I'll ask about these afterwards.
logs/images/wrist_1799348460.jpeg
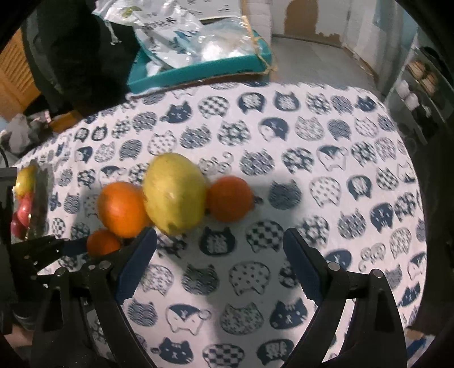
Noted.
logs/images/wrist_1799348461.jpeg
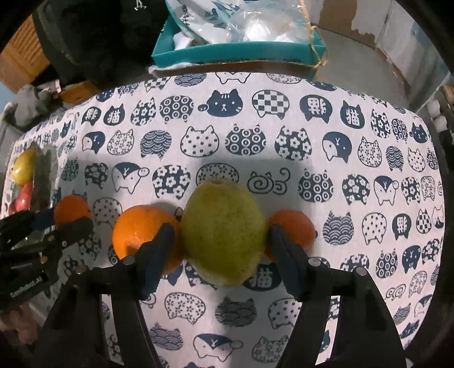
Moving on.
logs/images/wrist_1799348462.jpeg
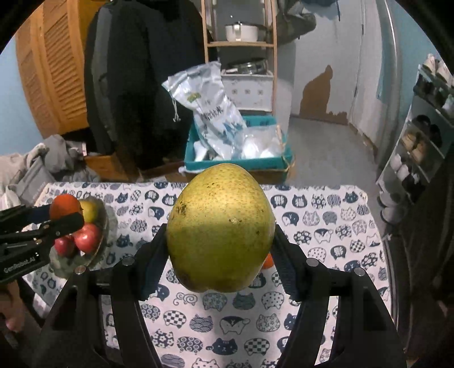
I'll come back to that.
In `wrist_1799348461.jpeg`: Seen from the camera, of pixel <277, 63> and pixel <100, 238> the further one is pixel <277, 63>.
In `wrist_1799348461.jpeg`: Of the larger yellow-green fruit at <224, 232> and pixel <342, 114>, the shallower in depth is the larger yellow-green fruit at <224, 232>.
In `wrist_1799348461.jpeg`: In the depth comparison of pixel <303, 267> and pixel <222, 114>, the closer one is pixel <303, 267>.
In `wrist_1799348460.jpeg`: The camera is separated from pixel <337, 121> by 20.0 cm.
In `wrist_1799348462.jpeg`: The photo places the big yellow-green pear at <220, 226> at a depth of 7.8 cm.
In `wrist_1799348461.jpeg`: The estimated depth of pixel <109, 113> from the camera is 19.9 cm.
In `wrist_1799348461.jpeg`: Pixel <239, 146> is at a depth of 17.4 cm.
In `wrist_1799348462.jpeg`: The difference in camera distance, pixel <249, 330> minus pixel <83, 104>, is -39.4 cm.
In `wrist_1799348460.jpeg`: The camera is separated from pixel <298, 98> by 21.1 cm.
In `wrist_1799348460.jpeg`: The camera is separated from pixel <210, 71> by 33.4 cm.
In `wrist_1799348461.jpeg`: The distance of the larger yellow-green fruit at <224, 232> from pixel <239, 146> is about 10.4 cm.
